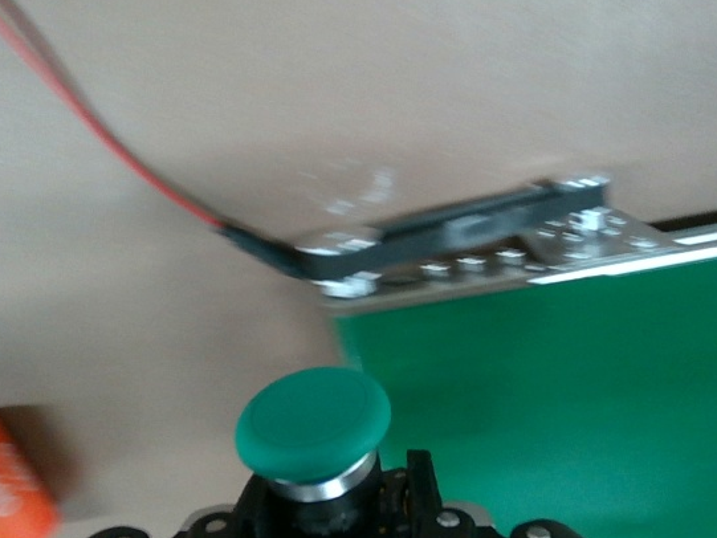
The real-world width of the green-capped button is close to 4 centimetres.
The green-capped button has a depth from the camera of 13 centimetres.
